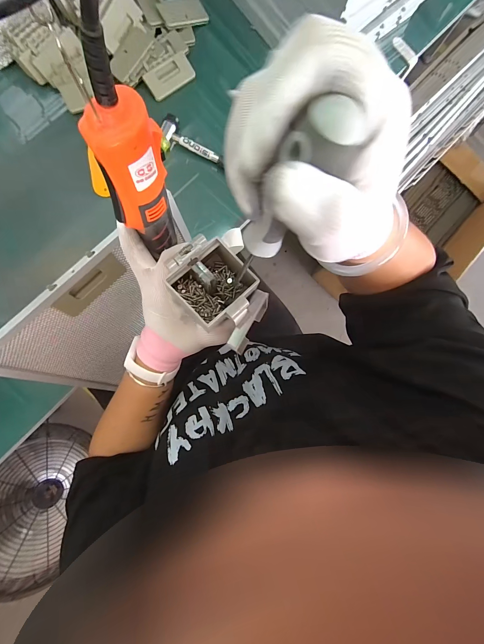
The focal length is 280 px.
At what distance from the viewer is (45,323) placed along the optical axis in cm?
31.4

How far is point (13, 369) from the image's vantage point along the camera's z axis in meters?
0.317

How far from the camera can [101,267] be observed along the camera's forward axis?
1.058 ft

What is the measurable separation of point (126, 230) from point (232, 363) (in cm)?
20.6

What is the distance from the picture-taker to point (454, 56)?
704 millimetres

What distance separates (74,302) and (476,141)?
1.686 m

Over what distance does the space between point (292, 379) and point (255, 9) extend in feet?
2.105

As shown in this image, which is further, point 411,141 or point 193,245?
point 411,141

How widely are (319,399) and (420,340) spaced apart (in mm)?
107

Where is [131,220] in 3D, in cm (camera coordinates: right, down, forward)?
(-9.2, -8.3, 22.9)

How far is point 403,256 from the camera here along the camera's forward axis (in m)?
0.265

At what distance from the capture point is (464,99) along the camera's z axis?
717mm

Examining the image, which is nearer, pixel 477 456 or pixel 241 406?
pixel 477 456

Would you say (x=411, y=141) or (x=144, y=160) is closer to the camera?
(x=144, y=160)

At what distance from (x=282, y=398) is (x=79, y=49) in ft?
2.143

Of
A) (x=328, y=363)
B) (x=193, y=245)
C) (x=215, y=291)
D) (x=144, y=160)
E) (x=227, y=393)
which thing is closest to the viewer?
(x=144, y=160)

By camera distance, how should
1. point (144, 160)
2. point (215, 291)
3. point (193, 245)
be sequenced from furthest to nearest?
point (215, 291)
point (193, 245)
point (144, 160)

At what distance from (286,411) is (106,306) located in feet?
0.860

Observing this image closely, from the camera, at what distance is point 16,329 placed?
0.958 ft

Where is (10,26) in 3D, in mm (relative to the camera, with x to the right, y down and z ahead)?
(-358, -456, 427)

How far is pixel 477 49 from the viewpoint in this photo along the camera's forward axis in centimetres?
70.4

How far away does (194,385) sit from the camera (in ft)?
1.174

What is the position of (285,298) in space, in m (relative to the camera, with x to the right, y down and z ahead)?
(0.169, -0.088, 1.067)
